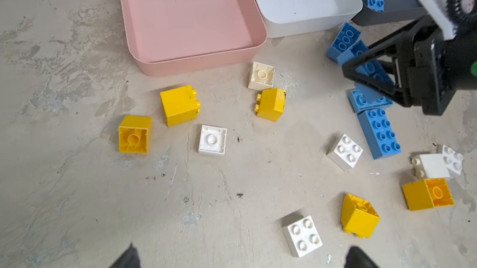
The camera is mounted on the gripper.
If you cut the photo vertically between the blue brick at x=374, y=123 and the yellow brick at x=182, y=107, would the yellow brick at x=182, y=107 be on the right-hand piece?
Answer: no
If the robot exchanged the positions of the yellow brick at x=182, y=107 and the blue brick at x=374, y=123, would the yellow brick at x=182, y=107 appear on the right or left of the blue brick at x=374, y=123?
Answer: right
